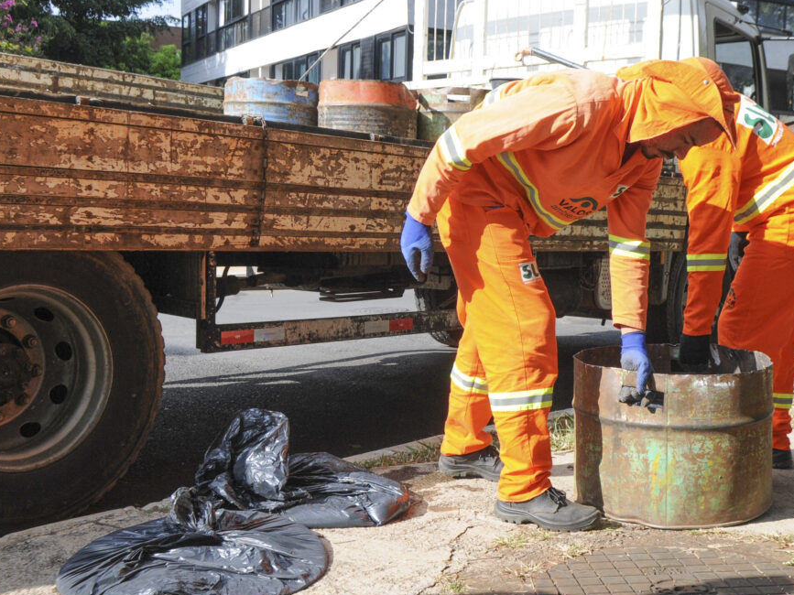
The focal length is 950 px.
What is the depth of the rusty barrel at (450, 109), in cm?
519.9
